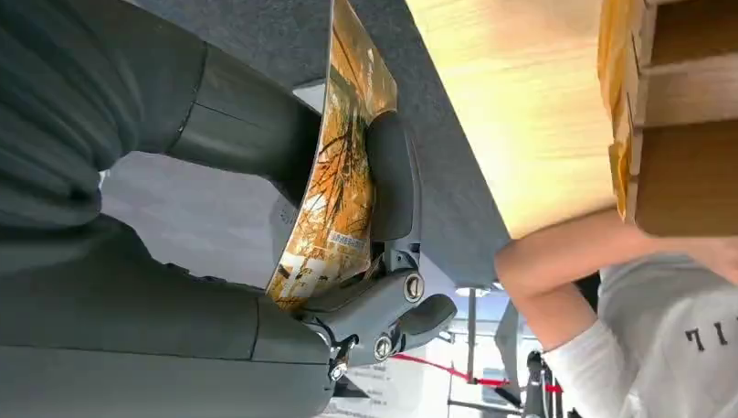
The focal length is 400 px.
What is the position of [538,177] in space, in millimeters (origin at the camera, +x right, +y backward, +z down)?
(180, -417, -33)

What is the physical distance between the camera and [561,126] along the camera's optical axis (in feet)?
1.107

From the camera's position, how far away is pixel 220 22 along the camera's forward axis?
127.3 centimetres

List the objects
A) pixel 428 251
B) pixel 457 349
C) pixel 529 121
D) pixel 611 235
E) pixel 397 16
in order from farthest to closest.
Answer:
pixel 457 349, pixel 428 251, pixel 397 16, pixel 611 235, pixel 529 121

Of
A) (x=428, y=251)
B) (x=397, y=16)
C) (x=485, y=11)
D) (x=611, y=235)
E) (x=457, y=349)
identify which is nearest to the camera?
(x=485, y=11)

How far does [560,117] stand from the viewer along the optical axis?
328 millimetres

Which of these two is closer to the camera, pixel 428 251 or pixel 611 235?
pixel 611 235

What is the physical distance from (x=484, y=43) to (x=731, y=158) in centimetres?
15.5

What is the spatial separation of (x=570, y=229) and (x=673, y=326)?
0.285 m

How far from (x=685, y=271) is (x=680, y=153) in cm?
60.3

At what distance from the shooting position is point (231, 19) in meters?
1.256

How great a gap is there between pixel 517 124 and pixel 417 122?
50.92 inches

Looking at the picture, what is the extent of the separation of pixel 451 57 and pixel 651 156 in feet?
0.480

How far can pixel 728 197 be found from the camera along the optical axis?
17.8 centimetres

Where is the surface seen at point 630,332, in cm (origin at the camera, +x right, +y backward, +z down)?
(42.4, -62.8, 20.0)

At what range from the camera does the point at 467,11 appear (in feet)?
0.819

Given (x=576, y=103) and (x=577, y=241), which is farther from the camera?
(x=577, y=241)

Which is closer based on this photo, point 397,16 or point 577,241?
point 577,241

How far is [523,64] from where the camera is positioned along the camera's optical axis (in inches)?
11.09

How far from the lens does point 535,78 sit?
29.2 centimetres

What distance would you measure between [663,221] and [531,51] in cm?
14.6

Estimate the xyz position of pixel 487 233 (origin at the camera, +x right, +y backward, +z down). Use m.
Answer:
(0.781, -2.598, 0.164)

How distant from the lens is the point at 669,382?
577 millimetres
